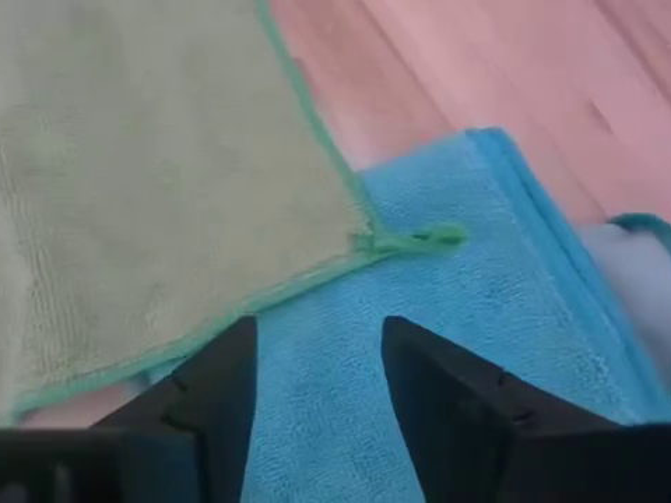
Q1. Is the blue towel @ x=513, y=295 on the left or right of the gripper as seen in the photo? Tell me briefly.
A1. Right.

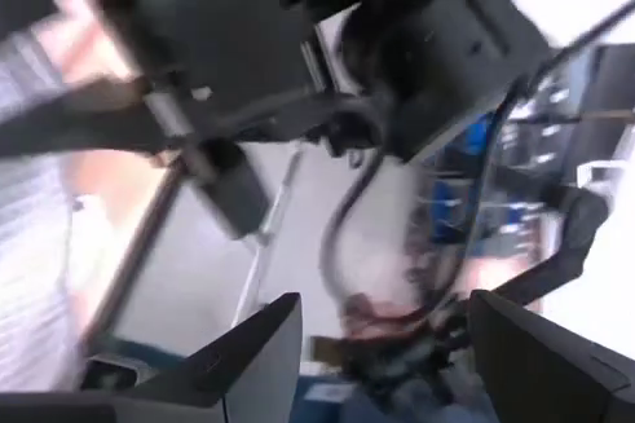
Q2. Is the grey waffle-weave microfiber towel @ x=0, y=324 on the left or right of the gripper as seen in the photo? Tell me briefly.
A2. Left.

